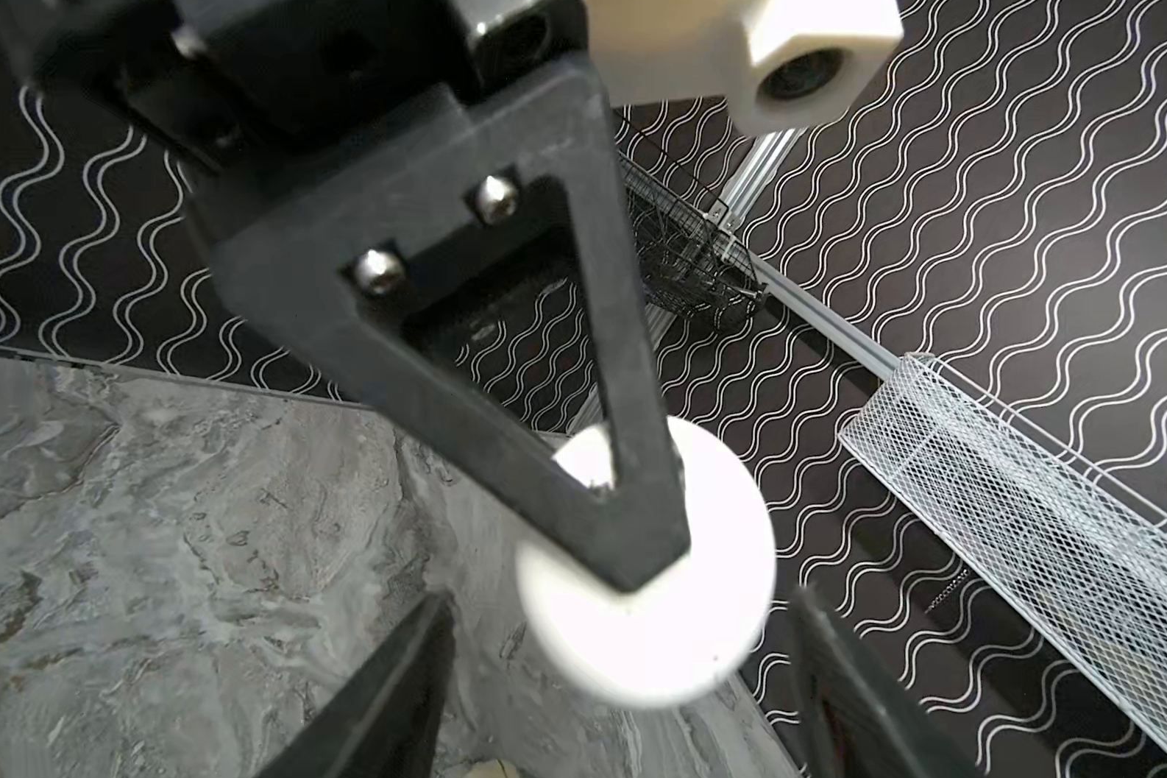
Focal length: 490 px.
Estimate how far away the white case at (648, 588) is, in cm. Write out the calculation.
True size ≈ 4.6 cm
Edge pixels: (555, 666), (762, 496)
Size in pixels = √((762 − 555)² + (666 − 496)²) = 268 px
Distance from the camera = focal length × true size ÷ size in pixels = 490 × 4.6 ÷ 268 = 8.4 cm
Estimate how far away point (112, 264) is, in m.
0.447
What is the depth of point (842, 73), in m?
0.112
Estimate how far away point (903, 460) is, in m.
0.458
